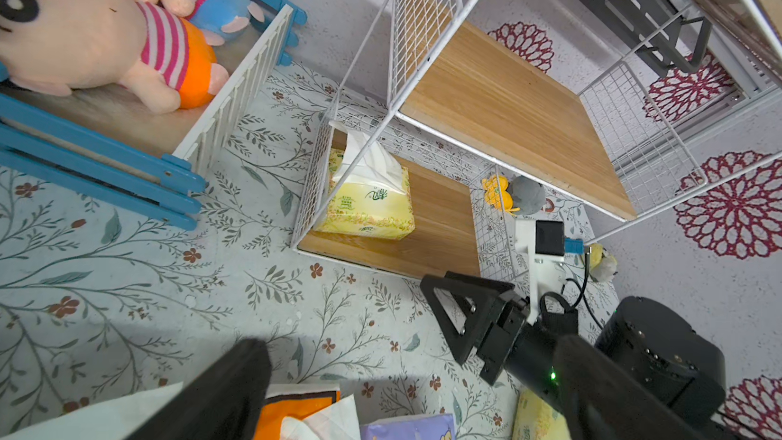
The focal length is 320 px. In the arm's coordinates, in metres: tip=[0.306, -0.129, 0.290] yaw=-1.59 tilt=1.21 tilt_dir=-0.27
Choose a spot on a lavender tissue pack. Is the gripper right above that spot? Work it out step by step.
Lavender tissue pack: pixel (406, 438)
Spot straight below the gripper: (242, 412)
Gap right in the image: about 0.132 m
Gap up in the image: about -0.017 m
Image right, in the arm's axes = (cos(yaw), sin(yaw)) = (cos(-1.59), sin(-1.59)) = (-0.019, -1.000)
Image up, in the arm's axes = (-sin(yaw), cos(yaw)) = (1.000, -0.019)
Move = gap right * image right + gap up * image up = 0.132 * (-0.019, -1.000) + (-0.017) * (1.000, -0.019) = (-0.020, -0.132) m
Target = tip + move = (0.306, -0.129) + (-0.020, -0.132) = (0.286, -0.261) m
Distance to move = sqrt((-0.020)^2 + (-0.132)^2) = 0.134 m
Lined up (within 0.02 m)? 0.134 >= 0.02, so no
